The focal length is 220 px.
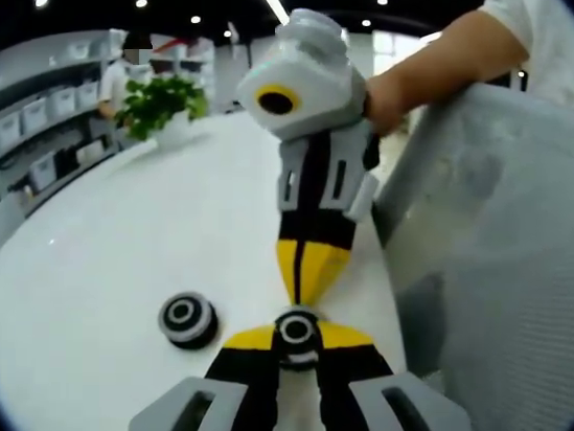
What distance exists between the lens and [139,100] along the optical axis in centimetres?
54.5

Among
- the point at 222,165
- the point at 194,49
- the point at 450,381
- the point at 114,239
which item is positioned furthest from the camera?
the point at 194,49

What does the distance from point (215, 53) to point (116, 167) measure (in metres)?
4.96

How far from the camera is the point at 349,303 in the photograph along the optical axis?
15.4cm

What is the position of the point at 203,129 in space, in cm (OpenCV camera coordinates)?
(-43.1, -44.7, 102.9)

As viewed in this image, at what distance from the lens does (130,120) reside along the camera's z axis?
589mm

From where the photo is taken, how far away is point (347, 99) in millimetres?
117

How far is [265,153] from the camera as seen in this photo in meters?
0.50

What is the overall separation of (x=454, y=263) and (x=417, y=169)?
115 mm

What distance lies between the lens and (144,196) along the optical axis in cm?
36.5

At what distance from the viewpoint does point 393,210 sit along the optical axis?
9.40 inches

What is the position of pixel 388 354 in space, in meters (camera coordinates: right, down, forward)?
(0.067, 0.091, 0.114)

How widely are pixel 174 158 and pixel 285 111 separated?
56.8 centimetres

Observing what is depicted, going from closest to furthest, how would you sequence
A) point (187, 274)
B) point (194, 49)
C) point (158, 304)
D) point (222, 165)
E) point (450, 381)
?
point (450, 381), point (158, 304), point (187, 274), point (222, 165), point (194, 49)

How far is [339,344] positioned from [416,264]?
0.14 meters

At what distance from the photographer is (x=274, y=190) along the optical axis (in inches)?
12.79

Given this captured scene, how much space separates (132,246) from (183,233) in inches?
3.01

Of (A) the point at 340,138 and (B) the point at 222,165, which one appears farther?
(B) the point at 222,165

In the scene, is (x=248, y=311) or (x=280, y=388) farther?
(x=248, y=311)

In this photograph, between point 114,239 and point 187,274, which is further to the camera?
point 114,239

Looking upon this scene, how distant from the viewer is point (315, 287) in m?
0.13

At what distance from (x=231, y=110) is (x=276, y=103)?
1.92m

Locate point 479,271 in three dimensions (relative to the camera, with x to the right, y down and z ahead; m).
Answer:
(0.143, 0.040, 0.115)
